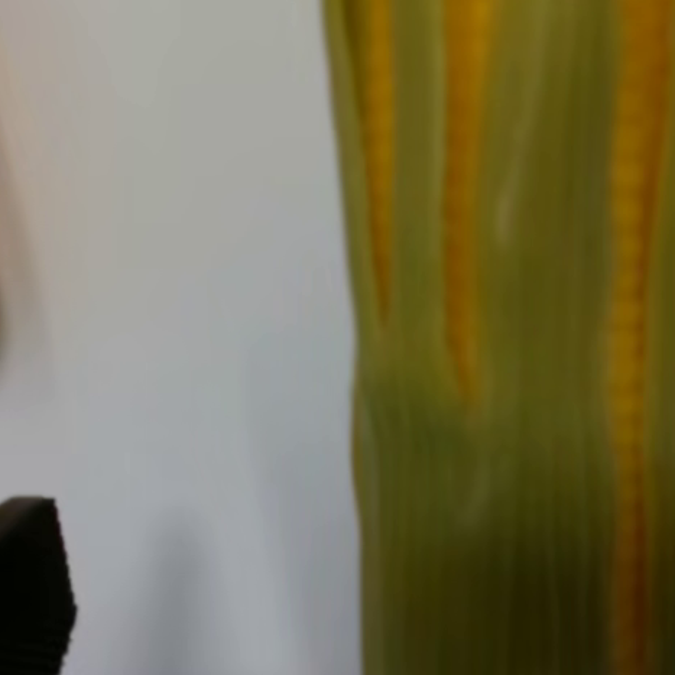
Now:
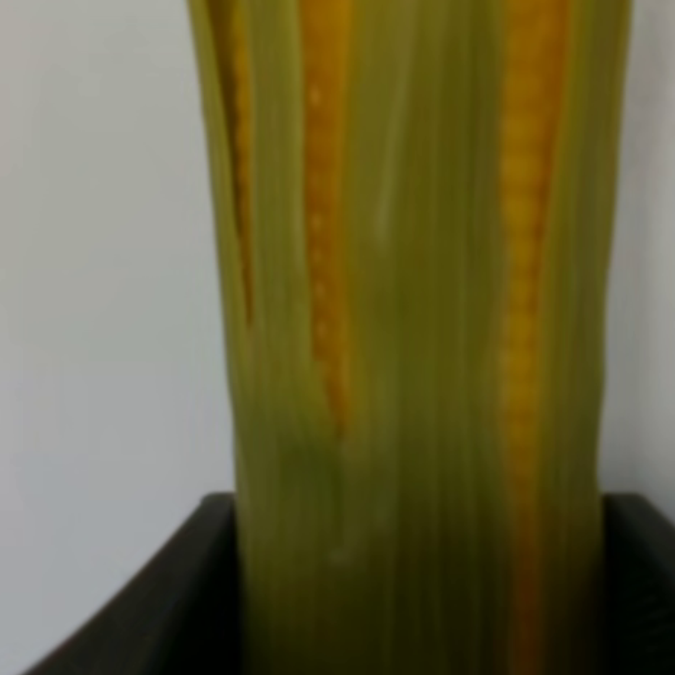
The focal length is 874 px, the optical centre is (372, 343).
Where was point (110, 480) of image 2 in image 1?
[250, 473]
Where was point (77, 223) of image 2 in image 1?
[222, 241]
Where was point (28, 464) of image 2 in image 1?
[175, 459]
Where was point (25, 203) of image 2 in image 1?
[175, 224]
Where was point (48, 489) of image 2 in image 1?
[194, 481]
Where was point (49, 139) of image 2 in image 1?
[197, 166]
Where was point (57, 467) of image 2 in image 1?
[202, 461]
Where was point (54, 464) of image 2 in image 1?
[199, 459]
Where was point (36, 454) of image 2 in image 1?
[183, 450]
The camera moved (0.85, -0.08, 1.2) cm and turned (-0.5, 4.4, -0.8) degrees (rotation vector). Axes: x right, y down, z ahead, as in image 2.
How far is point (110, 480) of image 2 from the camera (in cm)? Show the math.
Same point in image 1: (250, 473)
Lens distortion: small
Without the rotation = (250, 473) rotated by (0.5, -4.4, 0.8) degrees = (179, 465)
Disparity in x = 179 - 110 = 69 px
Pixels from centre = 179 - 372 = -193 px
Depth = (focal length · move right - pixels from centre · move ahead) / disparity = (874 · 0.85 - (-193) · 1.2) / 69 = (742.9 - (-231.6)) / 69 = 974.5 / 69 = 14.1 cm
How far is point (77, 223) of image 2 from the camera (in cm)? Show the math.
Same point in image 1: (222, 241)
Lens distortion: small
Without the rotation = (222, 241) rotated by (0.5, -4.4, 0.8) degrees = (153, 229)
Disparity in x = 153 - 77 = 76 px
Pixels from centre = 153 - 372 = -219 px
Depth = (focal length · move right - pixels from centre · move ahead) / disparity = (874 · 0.85 - (-219) · 1.2) / 76 = (742.9 - (-262.8)) / 76 = 1005.7 / 76 = 13.2 cm
